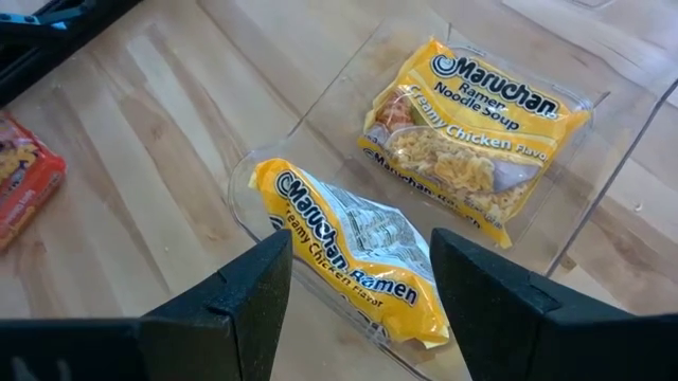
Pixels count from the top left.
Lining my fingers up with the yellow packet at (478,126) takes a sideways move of 3.7 in right.
